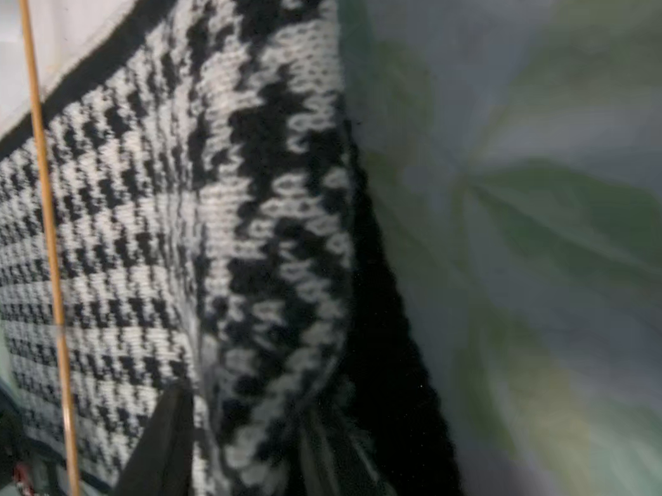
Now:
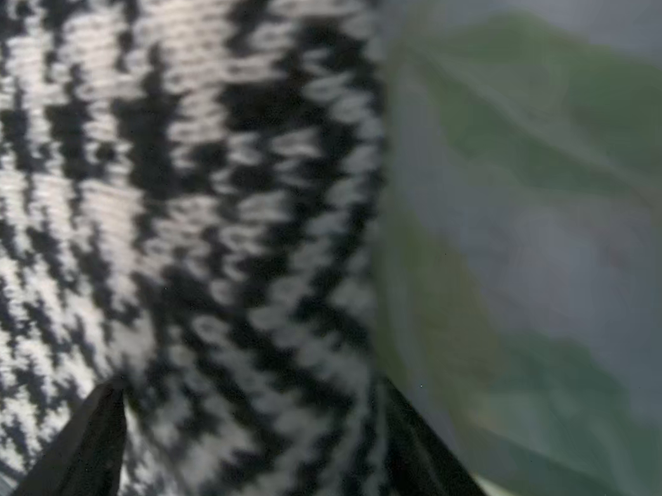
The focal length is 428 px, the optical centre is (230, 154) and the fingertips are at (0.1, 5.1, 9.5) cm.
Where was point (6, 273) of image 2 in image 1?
[188, 350]
